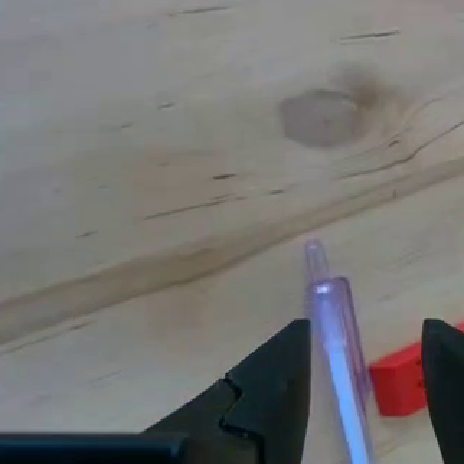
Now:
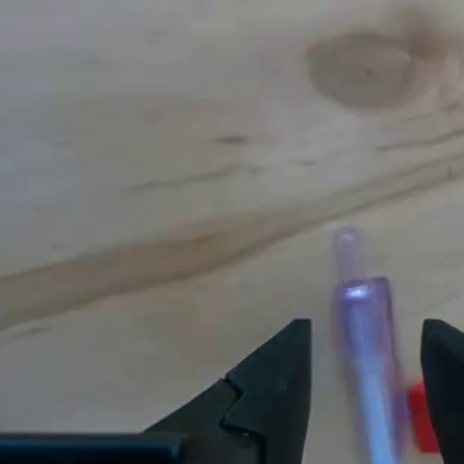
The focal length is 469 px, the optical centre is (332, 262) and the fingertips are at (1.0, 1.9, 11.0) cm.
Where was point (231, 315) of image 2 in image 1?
[224, 311]
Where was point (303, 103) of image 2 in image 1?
[274, 146]
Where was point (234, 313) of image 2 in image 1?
[227, 309]
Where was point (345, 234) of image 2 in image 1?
[311, 244]
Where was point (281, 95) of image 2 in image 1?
[257, 142]
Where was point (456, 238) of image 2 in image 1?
[402, 244]
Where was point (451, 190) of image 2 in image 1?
[396, 207]
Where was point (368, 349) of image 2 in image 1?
[335, 335]
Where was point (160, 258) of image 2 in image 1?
[167, 269]
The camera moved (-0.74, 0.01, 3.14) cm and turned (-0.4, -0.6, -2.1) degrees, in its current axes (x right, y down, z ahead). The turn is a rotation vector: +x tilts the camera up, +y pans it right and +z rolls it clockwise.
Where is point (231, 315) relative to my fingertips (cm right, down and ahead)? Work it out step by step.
Same point in image 1: (224, 311)
Lens distortion: small, but the point shifts too little to triangulate reliably
Depth ≈ 10.6 cm
Right of the camera = (x - centre x) * depth / focal length = (231 - 332) * 10.6 / 469 = -2.3 cm
Down from the camera = (y - centre y) * depth / focal length = (315 - 262) * 10.6 / 469 = 1.2 cm
From the fingertips = (right, down, depth) - fingertips = (-2.3, 1.2, 10.6) - (1.0, 1.9, 11.0) = (-3.3, -0.7, -0.4) cm
Between the fingers? maybe
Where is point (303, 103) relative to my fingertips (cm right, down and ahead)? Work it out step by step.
Same point in image 1: (274, 146)
Lens distortion: small
Corrected for the turn = (274, 146) rotated by (0.4, 0.6, 2.1) degrees = (283, 141)
Shift in y = 141 - 103 = 38 px
Pixels from centre = 141 - 262 = -121 px
Depth = (focal length * move down - pixels from centre * move ahead) / shift = (469 * 0.01 - (-121) * 3.14) / 38 = (4.69 - (-379.94)) / 38 = 384.63 / 38 = 10.1 cm
Right of the camera = (x - centre x) * depth / focal length = (303 - 332) * 10.1 / 469 = -0.6 cm
Down from the camera = (y - centre y) * depth / focal length = (103 - 262) * 10.1 / 469 = -3.4 cm
From the fingertips = (right, down, depth) - fingertips = (-0.6, -3.4, 10.1) - (1.0, 1.9, 11.0) = (-1.6, -5.3, -0.9) cm
Between the fingers? no
